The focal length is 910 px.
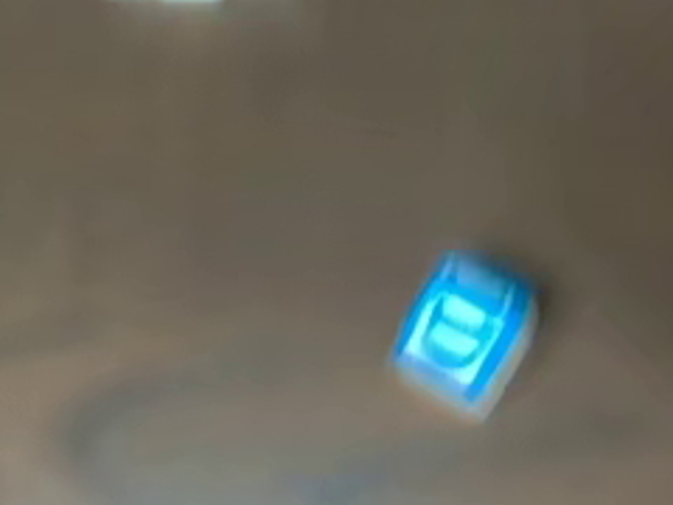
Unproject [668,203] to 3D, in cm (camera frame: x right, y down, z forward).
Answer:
(10.3, -1.6, 30.1)

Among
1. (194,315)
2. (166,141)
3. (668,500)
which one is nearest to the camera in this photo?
(668,500)

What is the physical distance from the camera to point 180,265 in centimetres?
33.8

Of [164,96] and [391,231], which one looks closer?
[391,231]

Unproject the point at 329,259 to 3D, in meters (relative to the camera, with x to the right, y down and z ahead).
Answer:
(-0.004, 0.002, 0.324)

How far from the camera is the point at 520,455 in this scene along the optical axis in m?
0.287

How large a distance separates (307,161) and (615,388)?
132mm

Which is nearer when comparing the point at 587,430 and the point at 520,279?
the point at 587,430

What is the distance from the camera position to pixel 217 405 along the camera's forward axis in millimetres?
317

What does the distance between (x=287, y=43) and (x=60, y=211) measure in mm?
113

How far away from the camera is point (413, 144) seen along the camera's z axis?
0.330 meters

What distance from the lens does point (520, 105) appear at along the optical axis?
32.5cm

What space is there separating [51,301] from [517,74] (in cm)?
19.3

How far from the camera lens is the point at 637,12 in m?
0.325

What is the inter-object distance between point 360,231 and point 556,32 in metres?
0.098

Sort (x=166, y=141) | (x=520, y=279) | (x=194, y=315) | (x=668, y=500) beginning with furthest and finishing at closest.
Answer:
(x=166, y=141) > (x=194, y=315) > (x=520, y=279) > (x=668, y=500)

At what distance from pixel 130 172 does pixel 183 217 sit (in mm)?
33

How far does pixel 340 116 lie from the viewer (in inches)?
13.44

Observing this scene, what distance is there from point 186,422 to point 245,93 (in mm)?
129

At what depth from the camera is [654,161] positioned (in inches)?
12.09

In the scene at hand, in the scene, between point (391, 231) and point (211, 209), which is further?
point (211, 209)

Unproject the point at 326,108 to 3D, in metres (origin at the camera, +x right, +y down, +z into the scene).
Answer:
(-0.005, -0.054, 0.344)

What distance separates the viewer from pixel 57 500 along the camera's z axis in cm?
32.0
